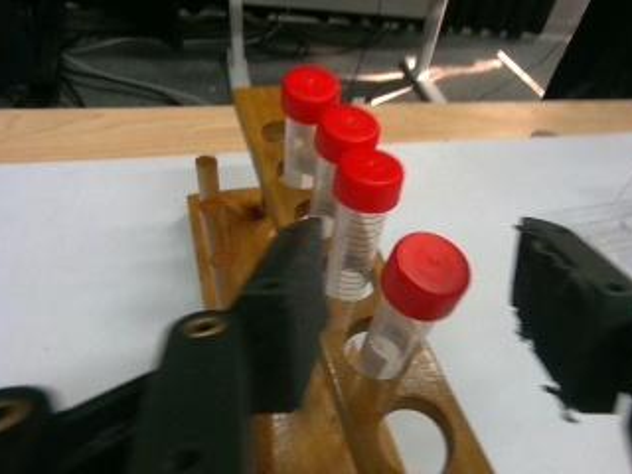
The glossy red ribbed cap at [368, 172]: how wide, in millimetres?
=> About 18 mm
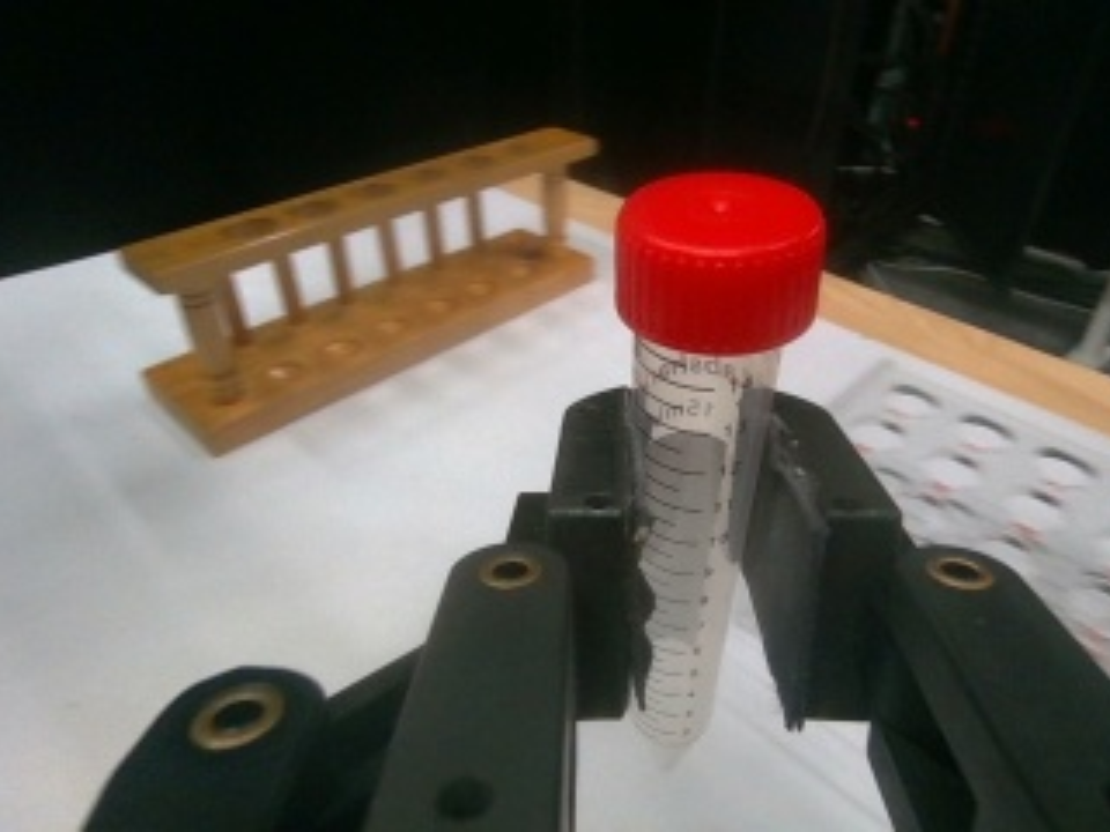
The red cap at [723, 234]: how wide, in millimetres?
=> About 16 mm
